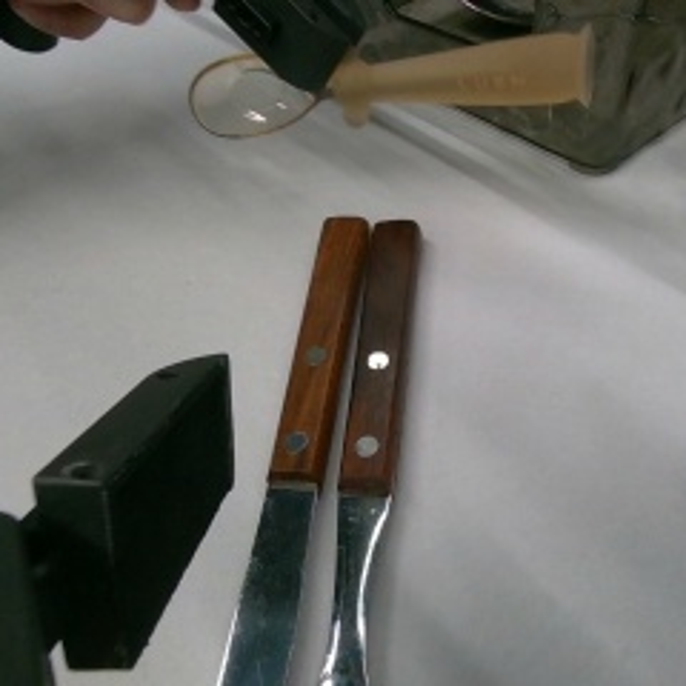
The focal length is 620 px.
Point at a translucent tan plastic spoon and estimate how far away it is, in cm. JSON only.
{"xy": [533, 70], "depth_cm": 16.9}
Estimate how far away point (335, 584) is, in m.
0.135
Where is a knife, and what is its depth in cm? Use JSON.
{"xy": [255, 655], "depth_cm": 12.7}
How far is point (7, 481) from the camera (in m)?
0.166
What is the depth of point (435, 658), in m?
0.127
